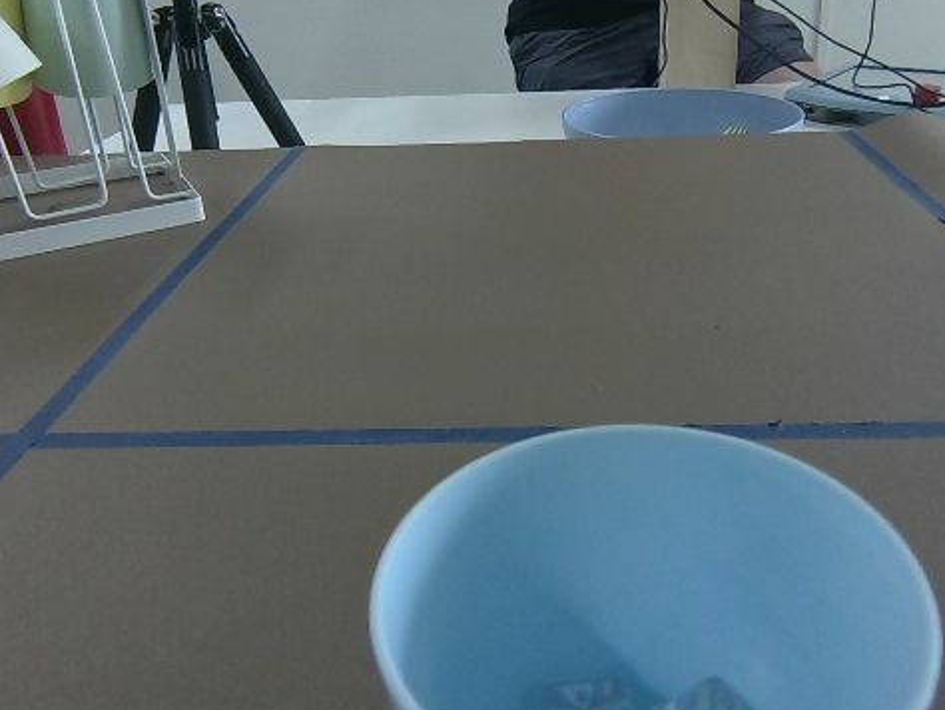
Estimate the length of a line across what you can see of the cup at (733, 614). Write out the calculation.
True span ≈ 8.1 cm
Endpoints: (369, 614), (938, 614)
Span in pixels = 938 - 369 = 569 px
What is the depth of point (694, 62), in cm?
120.8
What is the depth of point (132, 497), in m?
0.302
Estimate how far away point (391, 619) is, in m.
0.137
